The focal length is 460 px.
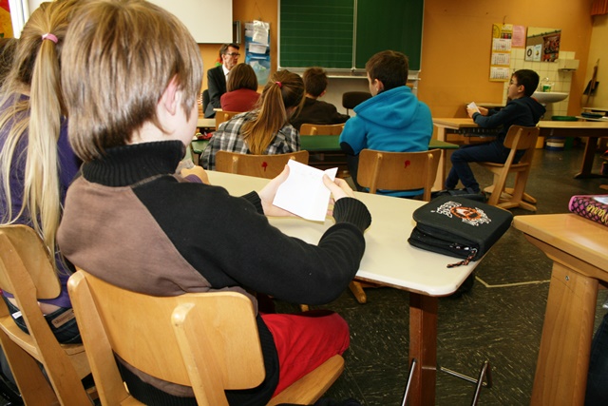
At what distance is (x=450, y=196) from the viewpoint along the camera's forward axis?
1188 millimetres

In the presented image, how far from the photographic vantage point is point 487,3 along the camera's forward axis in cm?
733

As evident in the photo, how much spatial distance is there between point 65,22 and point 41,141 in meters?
0.29

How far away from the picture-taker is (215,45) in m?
6.43

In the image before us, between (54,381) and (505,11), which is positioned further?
(505,11)

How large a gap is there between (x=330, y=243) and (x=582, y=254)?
57 cm

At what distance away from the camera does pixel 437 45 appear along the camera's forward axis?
285 inches

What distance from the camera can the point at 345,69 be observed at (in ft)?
22.1

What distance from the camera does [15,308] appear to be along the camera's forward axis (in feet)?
3.90

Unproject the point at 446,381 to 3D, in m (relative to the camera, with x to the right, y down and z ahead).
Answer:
(0.53, 0.66, 1.71)

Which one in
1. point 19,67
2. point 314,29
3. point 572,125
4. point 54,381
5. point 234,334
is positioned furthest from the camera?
point 314,29

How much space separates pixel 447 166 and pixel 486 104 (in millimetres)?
2642

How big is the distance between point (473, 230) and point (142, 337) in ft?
2.31

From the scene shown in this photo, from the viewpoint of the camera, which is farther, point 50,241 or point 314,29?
point 314,29

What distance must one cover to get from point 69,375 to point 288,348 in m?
0.51

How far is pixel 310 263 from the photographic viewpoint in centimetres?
78

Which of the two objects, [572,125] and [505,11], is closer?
[572,125]

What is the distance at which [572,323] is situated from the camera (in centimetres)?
111

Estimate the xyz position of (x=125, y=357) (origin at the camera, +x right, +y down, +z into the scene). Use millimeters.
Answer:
(-320, 276, 823)

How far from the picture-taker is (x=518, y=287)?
2.45 m

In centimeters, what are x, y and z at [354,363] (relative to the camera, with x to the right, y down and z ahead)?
(20, 64, 182)

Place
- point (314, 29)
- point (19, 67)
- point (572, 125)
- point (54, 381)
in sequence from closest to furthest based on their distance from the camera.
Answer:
point (54, 381) → point (19, 67) → point (572, 125) → point (314, 29)

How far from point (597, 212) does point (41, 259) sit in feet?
4.26
